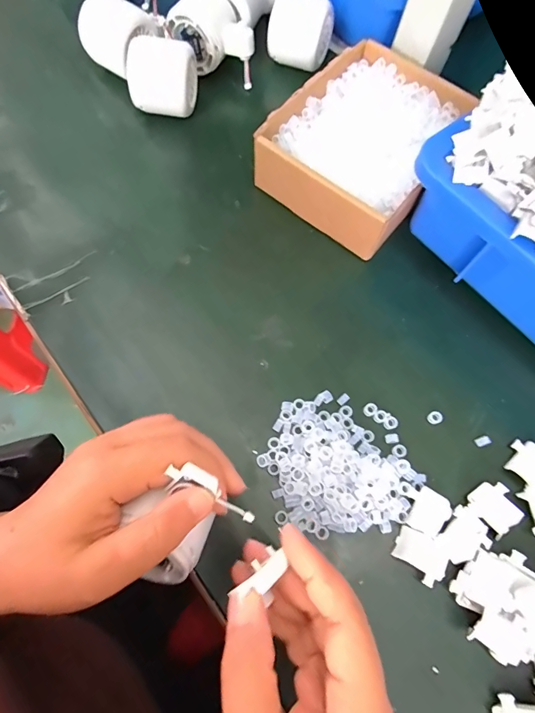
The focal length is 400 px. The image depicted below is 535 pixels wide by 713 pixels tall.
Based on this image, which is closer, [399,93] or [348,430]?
[348,430]

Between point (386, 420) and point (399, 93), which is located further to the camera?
point (399, 93)

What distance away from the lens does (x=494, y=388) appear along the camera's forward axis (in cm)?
32.0

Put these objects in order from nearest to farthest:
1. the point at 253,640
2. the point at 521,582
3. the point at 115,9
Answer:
1. the point at 253,640
2. the point at 521,582
3. the point at 115,9

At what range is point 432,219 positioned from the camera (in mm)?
330

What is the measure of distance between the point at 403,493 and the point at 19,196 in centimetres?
39.5

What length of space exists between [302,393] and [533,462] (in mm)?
175

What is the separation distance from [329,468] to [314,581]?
0.10 meters

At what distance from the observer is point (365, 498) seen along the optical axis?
272 mm

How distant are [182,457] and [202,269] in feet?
0.60

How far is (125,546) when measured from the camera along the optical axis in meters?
0.18

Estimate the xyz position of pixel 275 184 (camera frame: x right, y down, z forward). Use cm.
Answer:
(0.7, -15.0, 35.1)

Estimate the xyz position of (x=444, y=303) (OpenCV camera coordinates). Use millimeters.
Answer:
(153, -45, 347)

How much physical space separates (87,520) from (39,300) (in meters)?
0.20

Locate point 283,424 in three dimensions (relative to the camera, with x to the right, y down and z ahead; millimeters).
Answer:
(11, 50, 291)

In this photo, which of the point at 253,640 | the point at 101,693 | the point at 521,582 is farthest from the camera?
the point at 101,693

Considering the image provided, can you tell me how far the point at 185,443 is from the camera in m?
0.21

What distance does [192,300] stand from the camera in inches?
13.07

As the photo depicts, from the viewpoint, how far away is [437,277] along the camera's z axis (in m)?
0.35

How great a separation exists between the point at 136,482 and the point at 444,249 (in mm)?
297

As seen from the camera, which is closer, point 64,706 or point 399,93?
point 64,706

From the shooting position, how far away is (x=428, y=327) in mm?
338

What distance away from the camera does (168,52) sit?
352 millimetres
